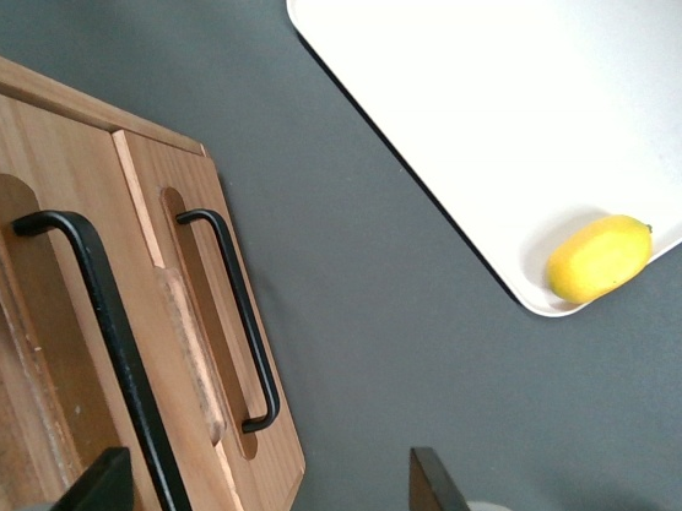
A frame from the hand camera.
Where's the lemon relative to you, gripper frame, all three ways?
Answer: 24.8 centimeters right, 6.0 centimeters up, 21.2 centimeters forward
